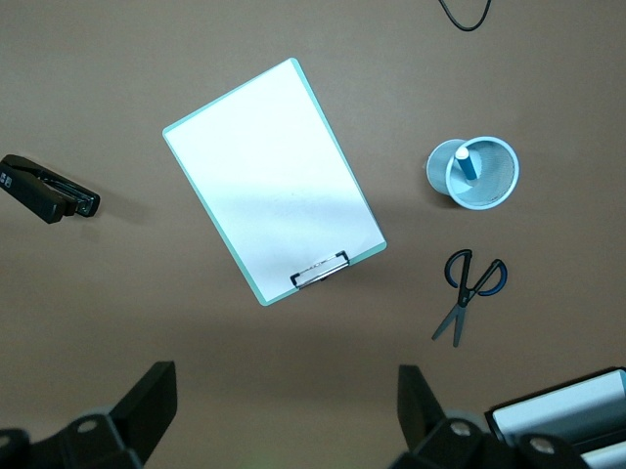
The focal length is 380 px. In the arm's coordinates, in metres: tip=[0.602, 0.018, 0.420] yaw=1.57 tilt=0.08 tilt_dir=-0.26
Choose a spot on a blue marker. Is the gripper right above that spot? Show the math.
Blue marker: pixel (466, 162)
Spot straight below the gripper: (311, 221)
Offset right in the image ≈ 0.194 m
Offset up in the image ≈ 0.087 m
Image right, in the arm's axes = (cos(yaw), sin(yaw)) = (cos(1.57), sin(1.57)) = (0.001, 1.000)
Image up, in the arm's axes = (-sin(yaw), cos(yaw)) = (-1.000, 0.001)
Move = offset right * image right + offset up * image up = 0.194 * (0.001, 1.000) + 0.087 * (-1.000, 0.001) = (-0.087, 0.194) m
Goal = tip + move = (0.602, 0.018) + (-0.087, 0.194) = (0.515, 0.212) m
Distance to move = sqrt((-0.087)^2 + 0.194^2) = 0.213 m
Lined up (within 0.02 m)? 0.213 >= 0.02, so no
